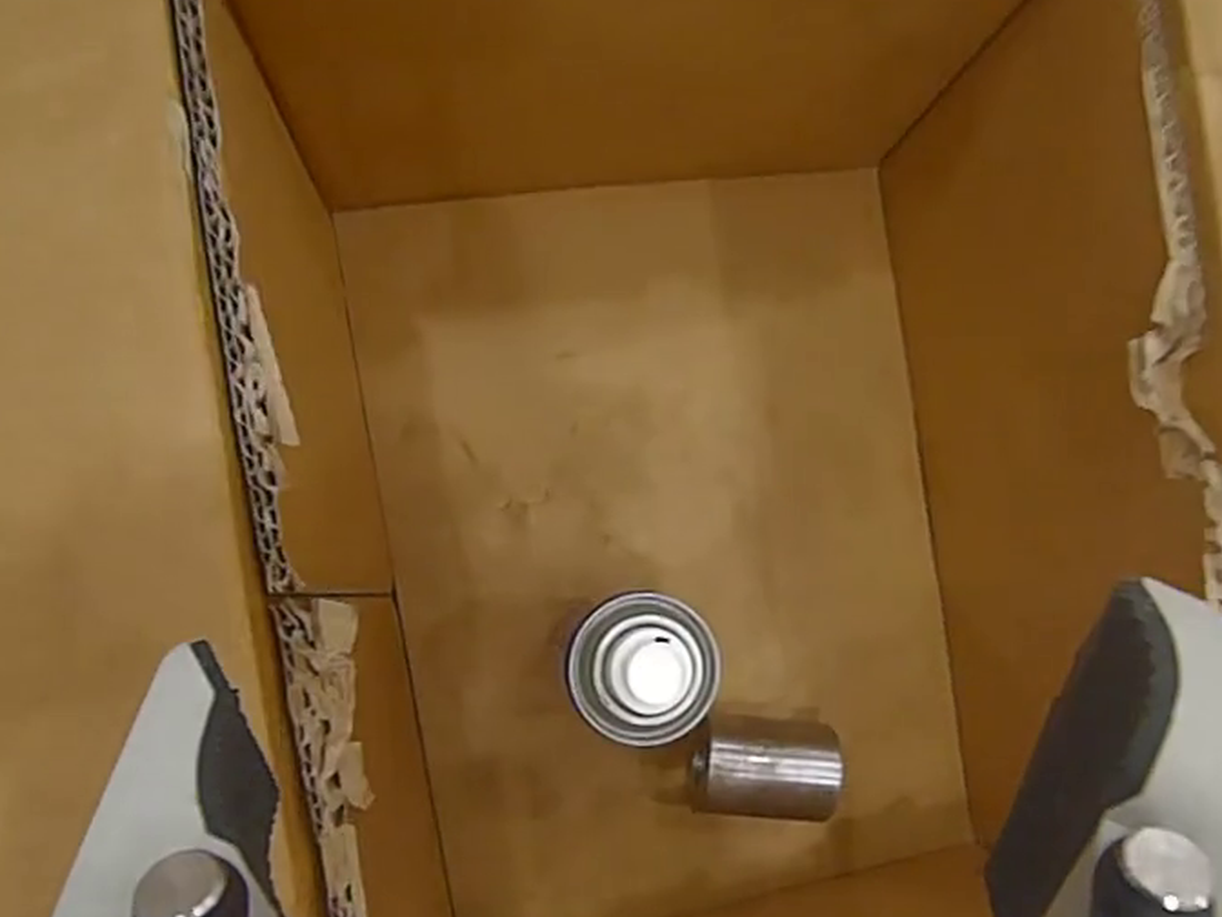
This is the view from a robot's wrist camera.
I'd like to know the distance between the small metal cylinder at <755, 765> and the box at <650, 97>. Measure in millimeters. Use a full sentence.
distance from the small metal cylinder at <755, 765> to the box at <650, 97> is roughly 237 mm
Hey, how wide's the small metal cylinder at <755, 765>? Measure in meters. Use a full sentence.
The width across the small metal cylinder at <755, 765> works out to 0.04 m.
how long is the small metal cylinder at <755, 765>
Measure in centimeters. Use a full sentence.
In the real world, the longest dimension of the small metal cylinder at <755, 765> is about 6 cm.
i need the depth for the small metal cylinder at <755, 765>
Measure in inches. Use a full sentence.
The camera is separated from the small metal cylinder at <755, 765> by 13 in.
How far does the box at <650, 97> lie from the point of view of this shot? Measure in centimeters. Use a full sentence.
From the lens, the box at <650, 97> is about 29 cm away.
